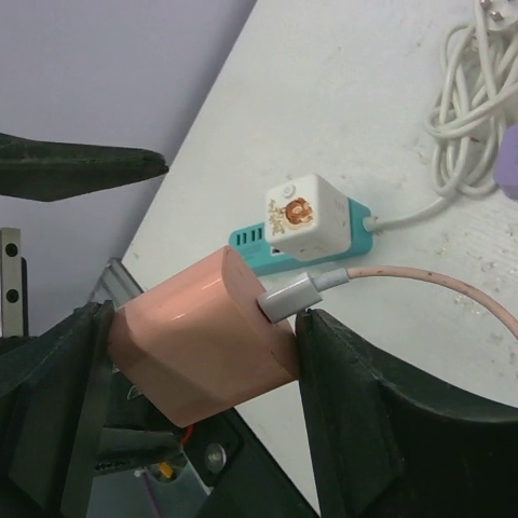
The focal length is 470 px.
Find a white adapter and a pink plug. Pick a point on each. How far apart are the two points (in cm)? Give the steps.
White adapter: pixel (308, 229), depth: about 38.4 cm
Pink plug: pixel (200, 350), depth: about 12.7 cm
Gap in the image plane: about 9.4 cm
Depth gap = 38.4 - 12.7 = 25.7 cm
Distance = sqrt(gap in the image plane^2 + depth gap^2) = sqrt(9.4^2 + 25.7^2) = 27.4 cm
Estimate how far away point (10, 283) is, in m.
0.200
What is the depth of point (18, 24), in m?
0.539
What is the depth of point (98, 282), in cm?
77.2
